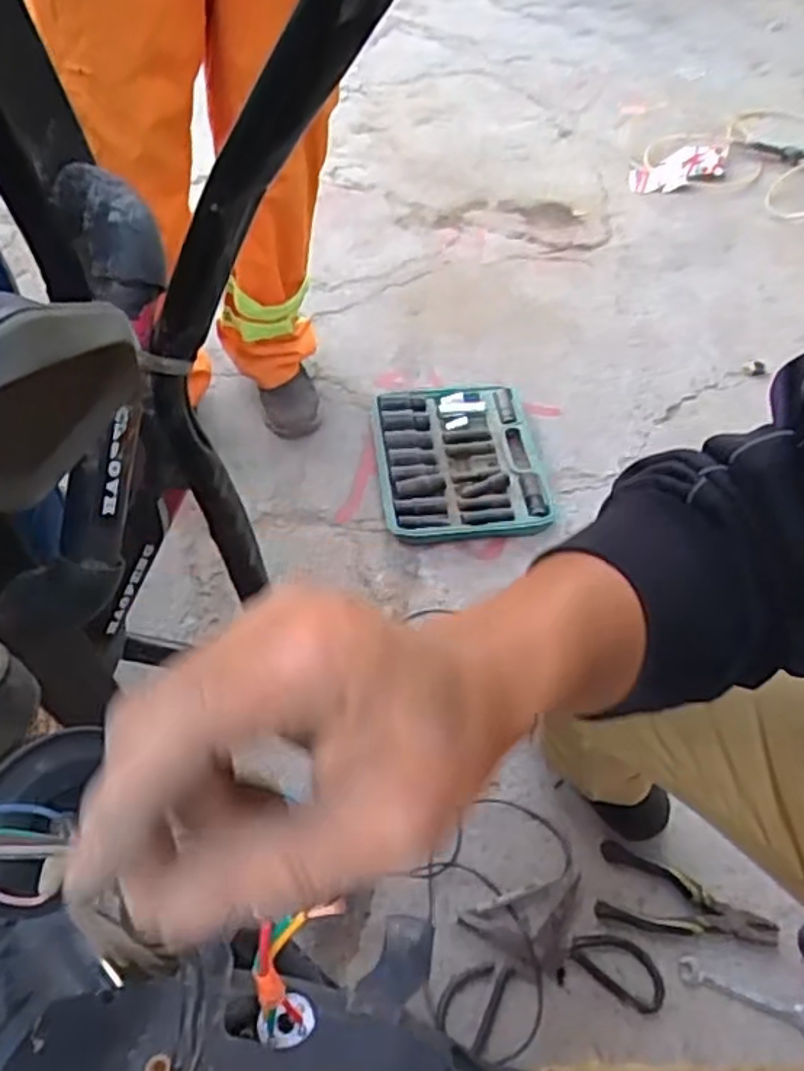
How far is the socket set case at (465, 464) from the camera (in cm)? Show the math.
Opposite edges: (376, 464), (545, 465)
True size across the line of sight: about 27.0 cm
Size in the image = sqrt((545 - 376)^2 + (465 - 464)^2) = 169 px
Focal length: about 810 px
Depth = focal length * true size / size in the image = 810 * 27.0 / 169 = 129.4 cm
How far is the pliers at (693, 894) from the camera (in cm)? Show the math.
Opposite edges: (601, 901), (769, 946)
True size across the line of sight: about 18.9 cm
Size in the image = sqrt((769 - 601)^2 + (946 - 901)^2) = 174 px
Depth = focal length * true size / size in the image = 810 * 18.9 / 174 = 88.0 cm
